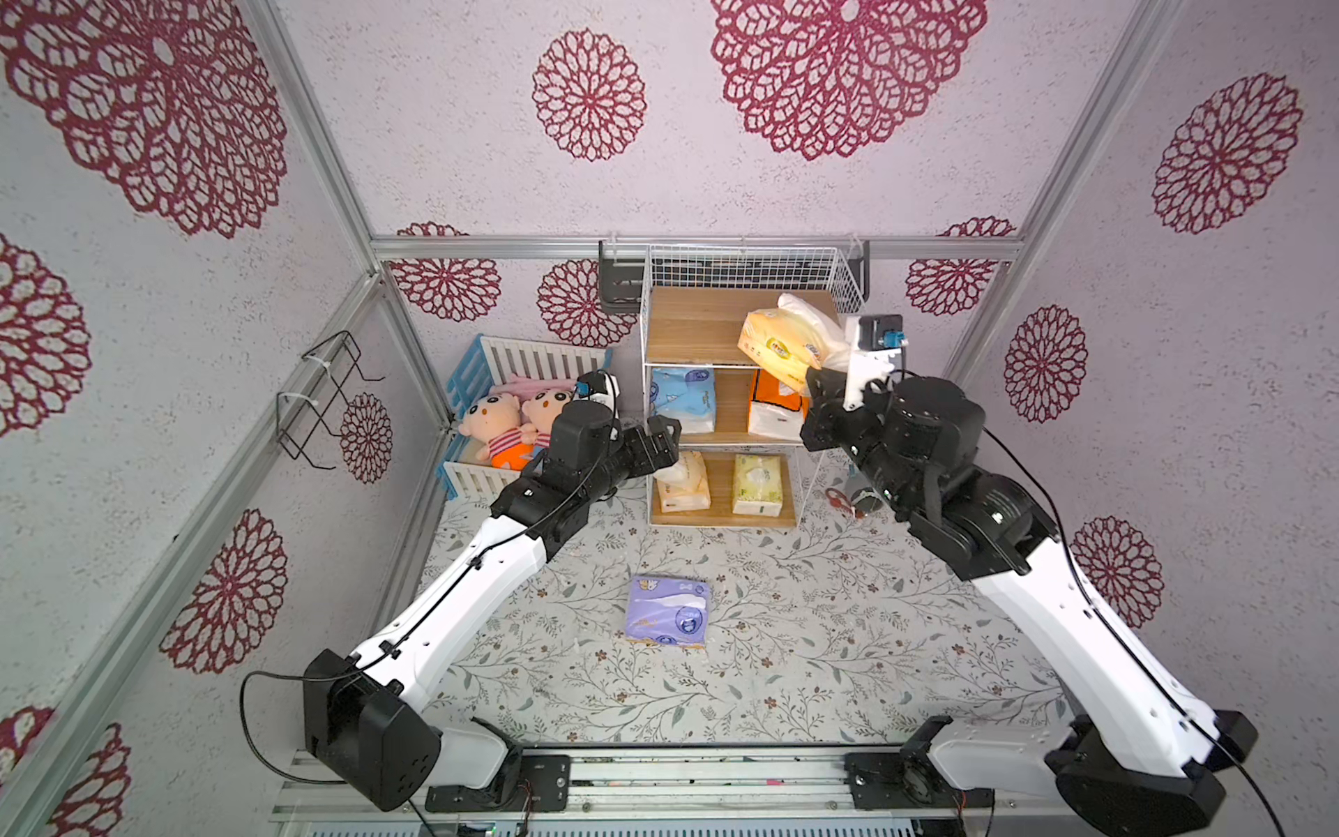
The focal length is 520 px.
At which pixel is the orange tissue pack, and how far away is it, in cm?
(768, 416), 80.7 cm
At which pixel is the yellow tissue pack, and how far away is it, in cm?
(793, 338), 61.3 cm
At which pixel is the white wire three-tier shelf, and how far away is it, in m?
(738, 337), 0.678 m
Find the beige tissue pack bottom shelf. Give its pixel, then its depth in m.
(683, 486), 1.031 m
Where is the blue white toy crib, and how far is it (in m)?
(513, 358), 1.120 m
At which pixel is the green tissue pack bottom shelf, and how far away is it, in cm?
(758, 479), 103.2 cm
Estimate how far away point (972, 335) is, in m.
1.100
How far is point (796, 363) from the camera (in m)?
0.617
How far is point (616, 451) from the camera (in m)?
0.654
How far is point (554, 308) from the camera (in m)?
1.073
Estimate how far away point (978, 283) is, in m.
1.042
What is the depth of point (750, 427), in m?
0.851
